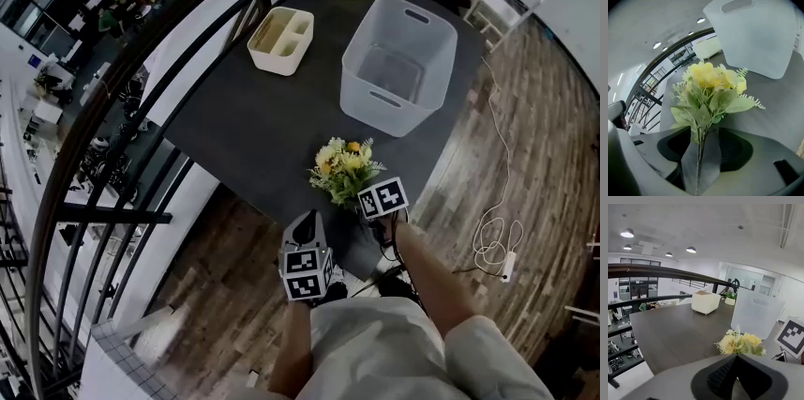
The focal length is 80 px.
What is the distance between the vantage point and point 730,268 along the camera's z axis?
18.115ft

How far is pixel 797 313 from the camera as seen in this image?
6.783 ft

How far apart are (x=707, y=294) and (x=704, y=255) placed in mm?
4979

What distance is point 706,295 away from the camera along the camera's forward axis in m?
0.533

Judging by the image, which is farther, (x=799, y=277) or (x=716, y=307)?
(x=799, y=277)

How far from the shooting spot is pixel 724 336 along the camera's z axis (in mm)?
250

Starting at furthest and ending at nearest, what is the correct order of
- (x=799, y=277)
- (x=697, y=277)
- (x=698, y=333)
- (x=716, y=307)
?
(x=799, y=277), (x=697, y=277), (x=716, y=307), (x=698, y=333)

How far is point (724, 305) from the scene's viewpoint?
0.850m

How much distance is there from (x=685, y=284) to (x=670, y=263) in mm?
2376

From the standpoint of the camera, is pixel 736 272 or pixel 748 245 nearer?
pixel 748 245

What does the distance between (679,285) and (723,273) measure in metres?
3.817

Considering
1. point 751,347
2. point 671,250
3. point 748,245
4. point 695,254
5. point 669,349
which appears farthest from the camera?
point 671,250

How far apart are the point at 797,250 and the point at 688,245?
241.68 inches

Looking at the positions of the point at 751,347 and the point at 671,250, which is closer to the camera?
the point at 751,347

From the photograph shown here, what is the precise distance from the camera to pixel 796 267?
1887 millimetres

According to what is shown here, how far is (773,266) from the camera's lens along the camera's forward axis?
2616 millimetres

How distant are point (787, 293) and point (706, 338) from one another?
4151 millimetres

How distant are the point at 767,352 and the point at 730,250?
4687mm

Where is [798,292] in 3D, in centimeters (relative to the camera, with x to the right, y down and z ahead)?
(392.4, -62.3, 199.8)

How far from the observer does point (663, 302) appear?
7.175 meters

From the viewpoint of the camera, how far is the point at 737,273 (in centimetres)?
524.5

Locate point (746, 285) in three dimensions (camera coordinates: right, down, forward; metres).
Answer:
(2.622, -1.211, 4.942)

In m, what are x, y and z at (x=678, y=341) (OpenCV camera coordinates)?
(-0.108, 0.144, 0.293)
